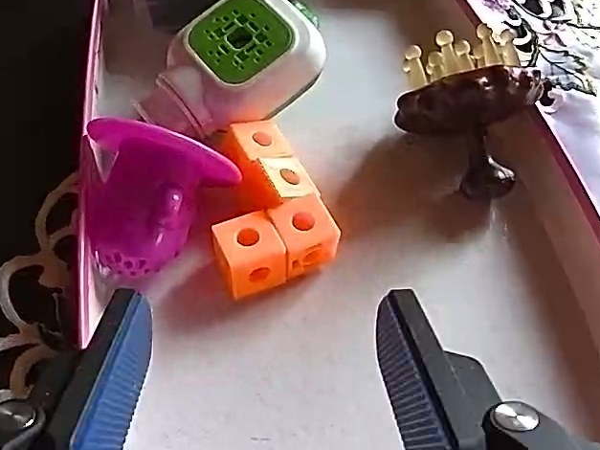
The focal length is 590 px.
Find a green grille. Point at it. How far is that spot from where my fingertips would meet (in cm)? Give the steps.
Where the fingertips would meet: pixel (261, 299), depth ≈ 13.1 cm
Green grille: pixel (240, 36), depth ≈ 23.4 cm
Forward = object depth − fingertip depth = 23.4 − 13.1 = 10.3 cm
Right of the fingertips ≈ -0.8 cm
Down from the fingertips ≈ -7.9 cm
Distance = √(forward² + right² + down²) = √(10.3² + (-0.8)² + (-7.9)²) = 13.0 cm
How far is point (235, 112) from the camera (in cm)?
22.6
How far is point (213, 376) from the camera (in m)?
0.182
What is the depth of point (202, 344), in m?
0.190
